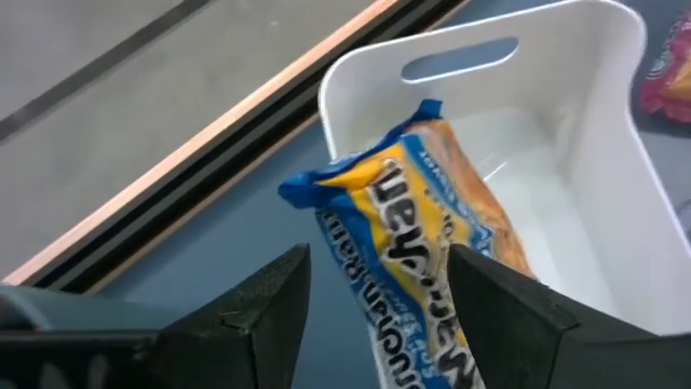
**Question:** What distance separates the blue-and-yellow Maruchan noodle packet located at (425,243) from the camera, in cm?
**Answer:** 11.5 cm.

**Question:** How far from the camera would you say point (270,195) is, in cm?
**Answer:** 22.0 cm.

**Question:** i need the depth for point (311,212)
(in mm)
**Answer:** 215 mm.

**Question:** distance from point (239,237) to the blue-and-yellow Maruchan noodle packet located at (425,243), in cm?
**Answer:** 13.6 cm.

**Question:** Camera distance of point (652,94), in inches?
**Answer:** 8.0 in.

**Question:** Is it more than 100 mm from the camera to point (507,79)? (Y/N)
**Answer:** Y.

